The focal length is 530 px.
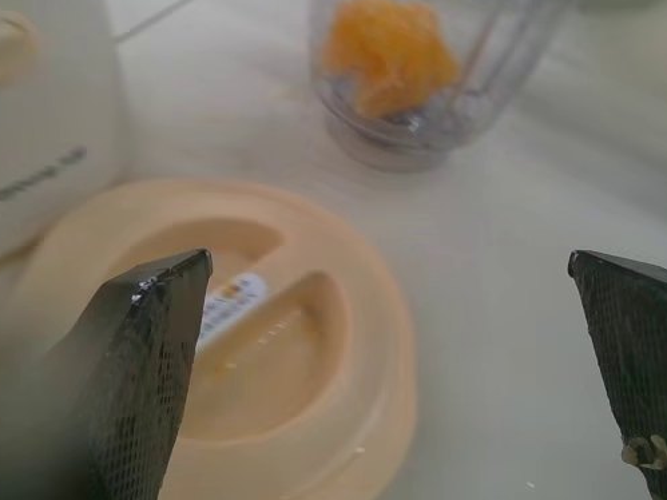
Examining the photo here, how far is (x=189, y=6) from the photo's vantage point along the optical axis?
1.042 ft

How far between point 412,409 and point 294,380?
0.04 meters

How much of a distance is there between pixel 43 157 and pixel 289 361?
101 mm

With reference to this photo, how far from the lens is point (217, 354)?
0.15 m

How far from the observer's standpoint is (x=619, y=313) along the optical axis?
0.271ft

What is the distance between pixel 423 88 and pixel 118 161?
4.95 inches

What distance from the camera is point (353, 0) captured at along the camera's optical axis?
198mm

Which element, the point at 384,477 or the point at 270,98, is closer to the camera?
the point at 384,477

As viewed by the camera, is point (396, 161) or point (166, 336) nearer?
point (166, 336)

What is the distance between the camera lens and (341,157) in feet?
0.85

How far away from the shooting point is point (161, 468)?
75 millimetres

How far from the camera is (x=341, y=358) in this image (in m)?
0.16

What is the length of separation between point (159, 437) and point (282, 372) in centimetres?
8.9

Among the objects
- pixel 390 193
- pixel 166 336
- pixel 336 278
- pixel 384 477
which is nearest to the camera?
pixel 166 336

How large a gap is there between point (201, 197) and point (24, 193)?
0.183ft

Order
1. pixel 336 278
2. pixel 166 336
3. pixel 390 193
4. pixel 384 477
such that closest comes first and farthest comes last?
1. pixel 166 336
2. pixel 384 477
3. pixel 336 278
4. pixel 390 193

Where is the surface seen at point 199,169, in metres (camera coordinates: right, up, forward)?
(-0.059, 0.036, 0.232)

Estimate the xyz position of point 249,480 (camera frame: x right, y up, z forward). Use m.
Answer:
(-0.021, -0.057, 0.132)

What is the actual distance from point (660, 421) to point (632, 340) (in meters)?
0.01

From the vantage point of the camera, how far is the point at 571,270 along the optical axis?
99 millimetres

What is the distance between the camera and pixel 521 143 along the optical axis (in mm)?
296

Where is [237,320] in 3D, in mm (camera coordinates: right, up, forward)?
(-29, -21, 159)
